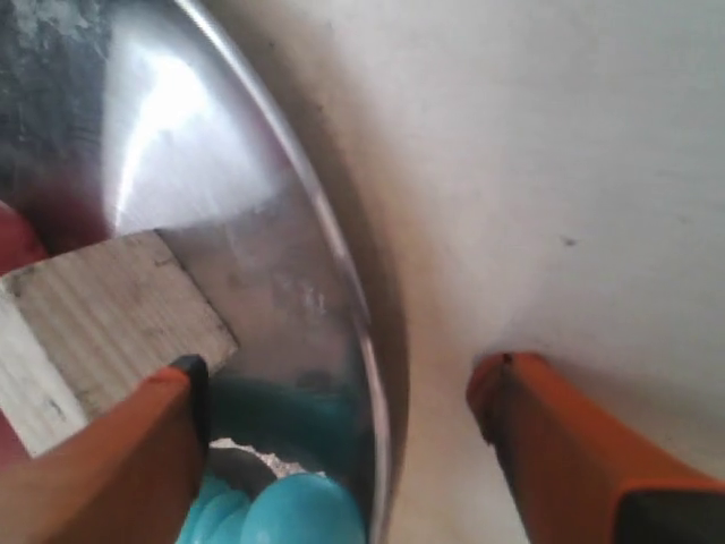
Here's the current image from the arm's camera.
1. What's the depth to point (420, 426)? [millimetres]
149 mm
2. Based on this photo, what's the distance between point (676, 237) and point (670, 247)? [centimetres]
0.2 cm
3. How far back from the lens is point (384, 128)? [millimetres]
127 mm
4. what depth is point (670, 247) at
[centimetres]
10.2 cm
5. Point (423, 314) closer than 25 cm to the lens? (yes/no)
yes
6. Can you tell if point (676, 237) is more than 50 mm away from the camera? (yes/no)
yes
